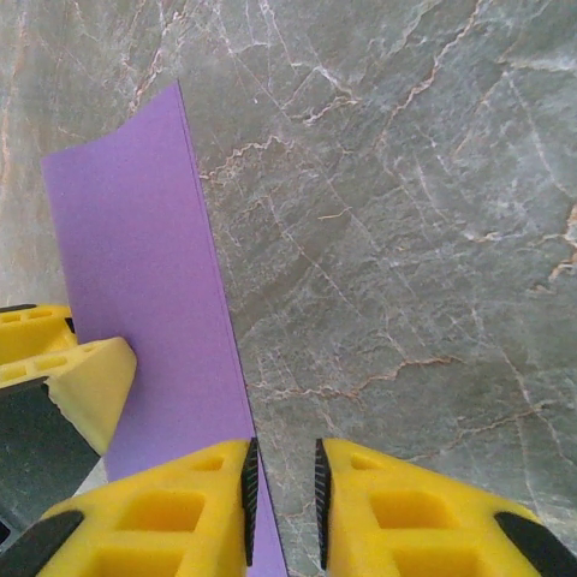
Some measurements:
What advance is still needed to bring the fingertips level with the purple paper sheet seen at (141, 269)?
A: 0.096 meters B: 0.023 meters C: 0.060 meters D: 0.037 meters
A
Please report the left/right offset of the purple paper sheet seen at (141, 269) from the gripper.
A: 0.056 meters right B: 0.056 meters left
B
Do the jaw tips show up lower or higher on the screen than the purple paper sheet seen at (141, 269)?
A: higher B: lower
B
